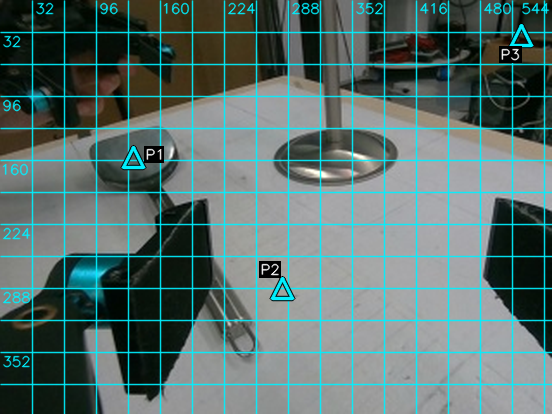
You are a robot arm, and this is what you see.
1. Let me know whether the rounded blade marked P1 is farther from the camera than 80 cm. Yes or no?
No
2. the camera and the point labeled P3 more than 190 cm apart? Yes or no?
Yes
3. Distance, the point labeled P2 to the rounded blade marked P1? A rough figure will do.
27 cm
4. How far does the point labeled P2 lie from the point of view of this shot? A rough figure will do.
28 cm
